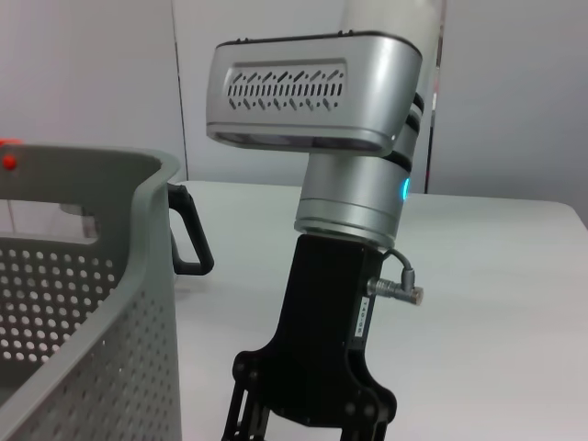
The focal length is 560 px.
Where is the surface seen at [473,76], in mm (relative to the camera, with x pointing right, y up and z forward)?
(267, 212, 809)

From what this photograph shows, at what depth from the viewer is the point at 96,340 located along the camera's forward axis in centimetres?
21.5

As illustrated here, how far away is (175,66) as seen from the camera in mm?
857

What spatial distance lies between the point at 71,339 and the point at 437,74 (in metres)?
0.723

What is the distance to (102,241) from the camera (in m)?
0.354

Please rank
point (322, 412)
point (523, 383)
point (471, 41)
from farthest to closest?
point (471, 41)
point (523, 383)
point (322, 412)

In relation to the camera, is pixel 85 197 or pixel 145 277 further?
pixel 85 197

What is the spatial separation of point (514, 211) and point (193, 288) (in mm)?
452

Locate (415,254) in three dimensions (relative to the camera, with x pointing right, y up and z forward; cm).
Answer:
(14.5, -3.5, 63.4)

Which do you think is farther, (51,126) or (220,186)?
(220,186)

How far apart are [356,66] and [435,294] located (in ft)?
1.227

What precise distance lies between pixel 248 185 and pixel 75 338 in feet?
2.214

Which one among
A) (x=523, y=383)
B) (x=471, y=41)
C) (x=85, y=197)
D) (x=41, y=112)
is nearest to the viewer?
(x=85, y=197)

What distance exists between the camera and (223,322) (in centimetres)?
50.8

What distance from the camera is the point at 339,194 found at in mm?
259

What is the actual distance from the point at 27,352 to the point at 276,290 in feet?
0.778

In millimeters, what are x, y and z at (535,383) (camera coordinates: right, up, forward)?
(186, -120, 425)

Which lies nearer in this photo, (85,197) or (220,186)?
(85,197)

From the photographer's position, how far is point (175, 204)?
52.0 centimetres

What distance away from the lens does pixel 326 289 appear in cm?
25.8

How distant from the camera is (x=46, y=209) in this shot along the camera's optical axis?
599 mm

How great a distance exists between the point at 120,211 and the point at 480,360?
302 millimetres

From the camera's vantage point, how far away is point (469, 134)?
0.840 meters
